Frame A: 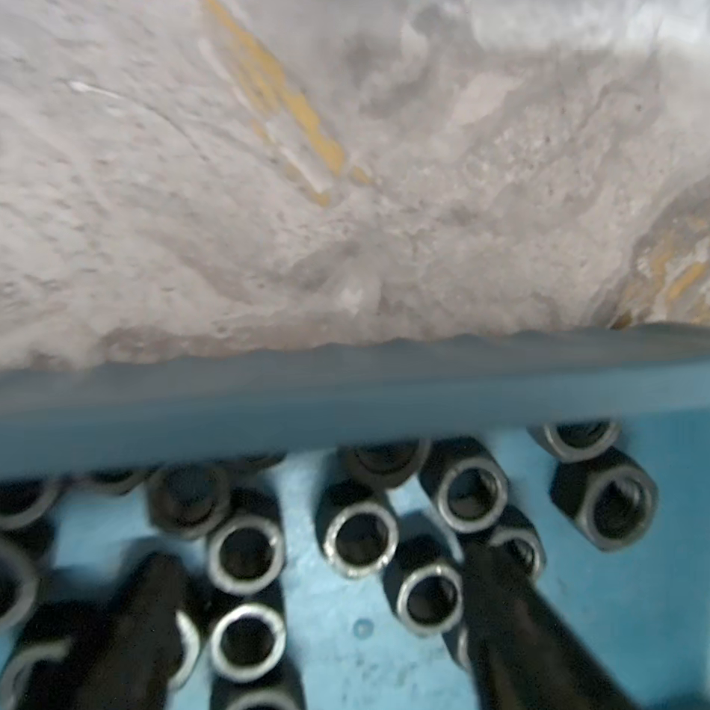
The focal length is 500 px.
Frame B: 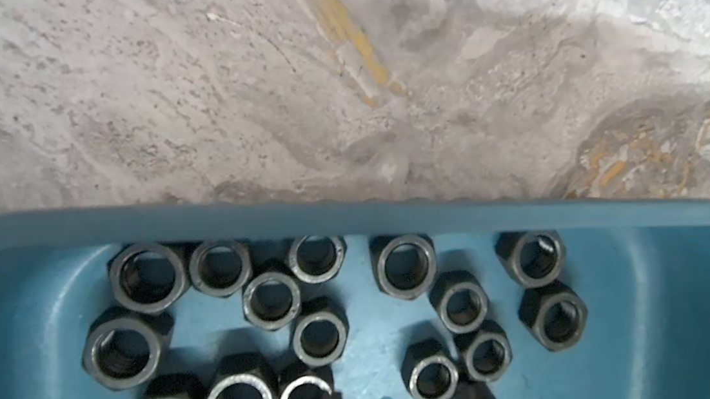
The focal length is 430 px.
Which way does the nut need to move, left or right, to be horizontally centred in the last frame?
Left.

